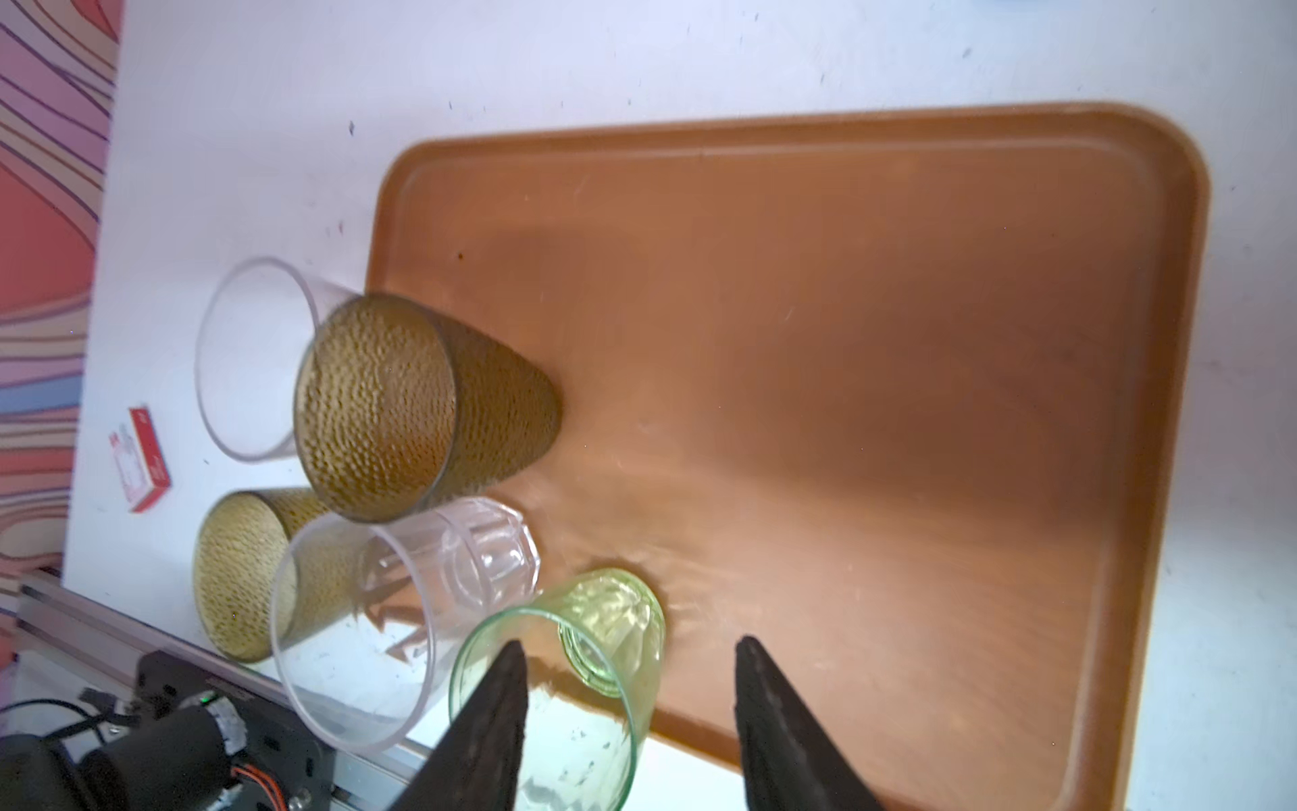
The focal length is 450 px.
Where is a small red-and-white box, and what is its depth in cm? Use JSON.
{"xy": [137, 451], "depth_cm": 37.3}
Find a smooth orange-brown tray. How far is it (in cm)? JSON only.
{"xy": [853, 325], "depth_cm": 20.0}
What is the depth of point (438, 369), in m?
0.153
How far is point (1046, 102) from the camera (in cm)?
18.3
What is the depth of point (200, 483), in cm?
35.1
